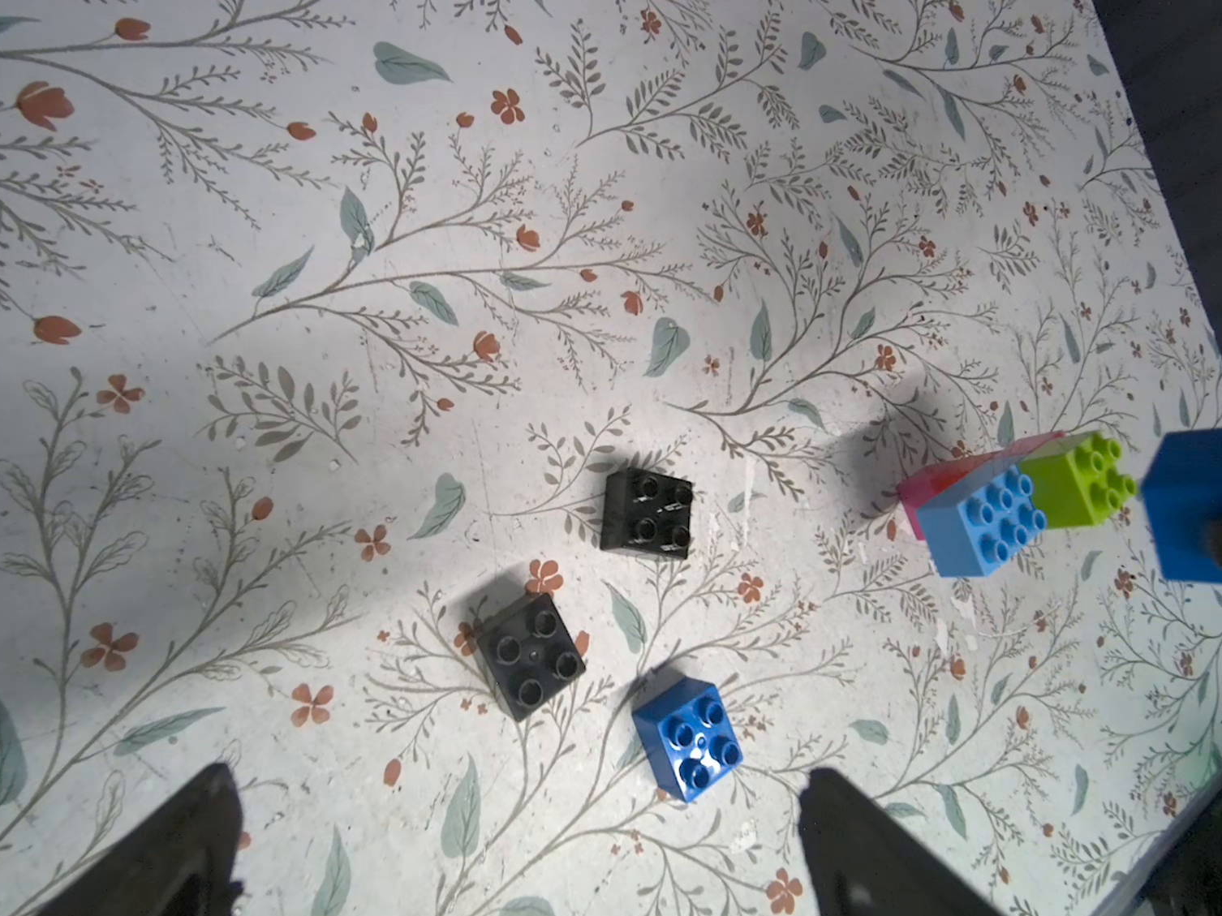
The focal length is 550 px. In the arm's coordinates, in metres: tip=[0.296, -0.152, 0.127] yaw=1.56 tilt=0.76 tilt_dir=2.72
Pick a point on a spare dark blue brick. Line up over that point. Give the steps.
Spare dark blue brick: pixel (690, 737)
Going straight down, the gripper lands at: (426, 701)
Error right in the picture ≈ 0.097 m
Error up in the picture ≈ -0.014 m
Picture right, in the arm's axes = (cos(yaw), sin(yaw)) = (cos(1.56), sin(1.56)) = (0.011, 1.000)
Picture up, in the arm's axes = (-sin(yaw), cos(yaw)) = (-1.000, 0.011)
Move = error right × picture right + error up × picture up = 0.097 × (0.011, 1.000) + (-0.014) × (-1.000, 0.011) = (0.015, 0.097) m
Goal = tip + move = (0.296, -0.152) + (0.015, 0.097) = (0.311, -0.055) m
Distance to move = √(0.015² + 0.097²) = 0.098 m
Lined up before moving (within 0.02 m)? 0.098 ≥ 0.02, so no
